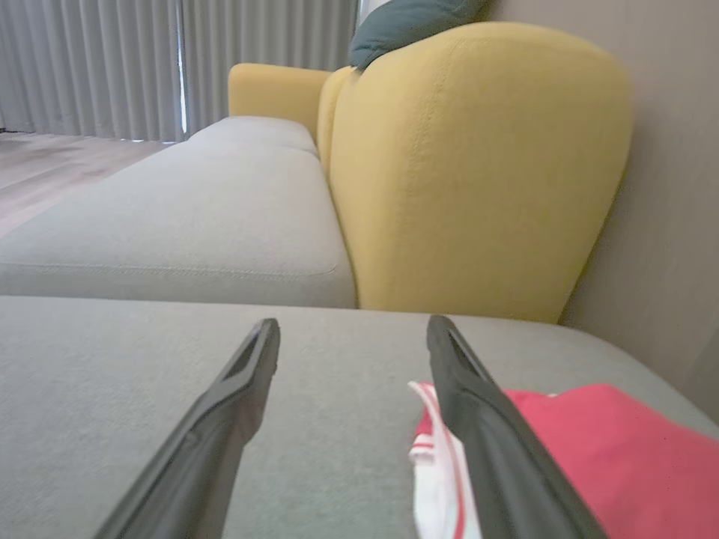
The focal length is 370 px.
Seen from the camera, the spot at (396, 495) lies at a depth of 0.197 m.
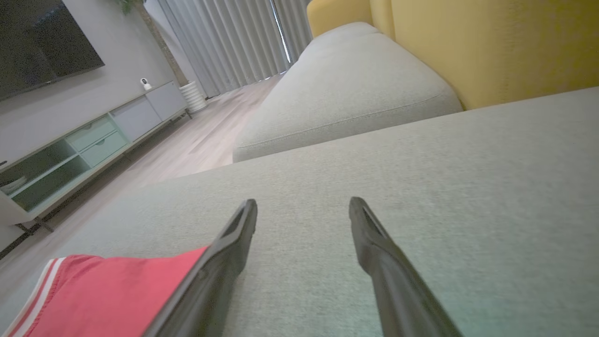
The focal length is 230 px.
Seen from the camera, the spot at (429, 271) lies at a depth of 0.142 m.
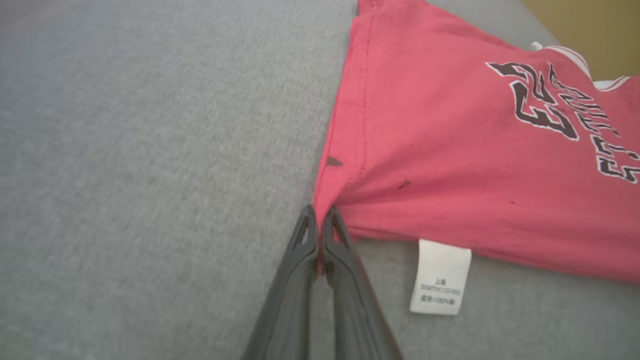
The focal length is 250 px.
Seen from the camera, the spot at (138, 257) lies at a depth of 0.093 m.
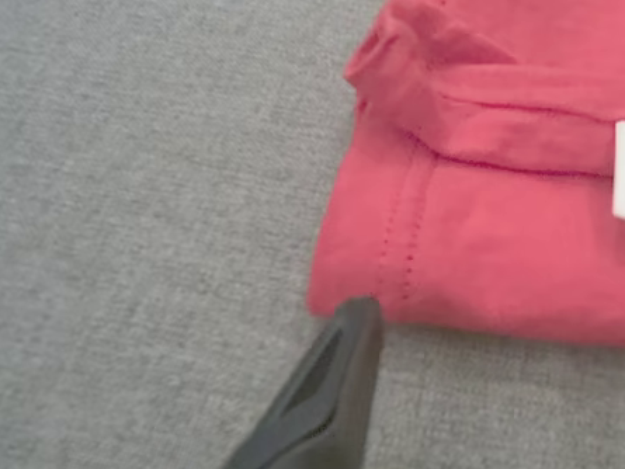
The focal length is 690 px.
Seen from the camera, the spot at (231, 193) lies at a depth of 0.149 m.
